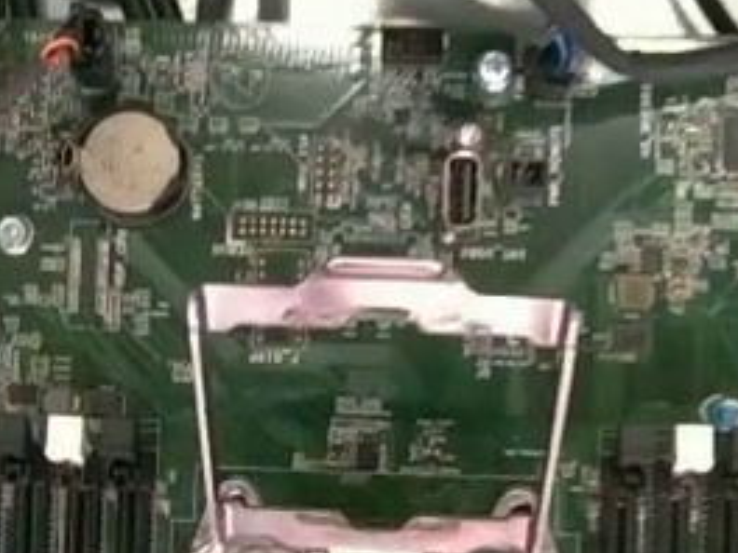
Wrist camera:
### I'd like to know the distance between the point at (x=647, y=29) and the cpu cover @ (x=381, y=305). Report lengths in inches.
About 3.3 inches

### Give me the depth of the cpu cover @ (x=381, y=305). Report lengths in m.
About 0.219 metres

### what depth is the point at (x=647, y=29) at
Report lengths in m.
About 0.239 metres

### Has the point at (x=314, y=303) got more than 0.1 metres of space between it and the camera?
Yes

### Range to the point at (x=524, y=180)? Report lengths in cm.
About 21.8 centimetres

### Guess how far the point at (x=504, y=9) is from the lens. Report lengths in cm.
About 23.8 centimetres

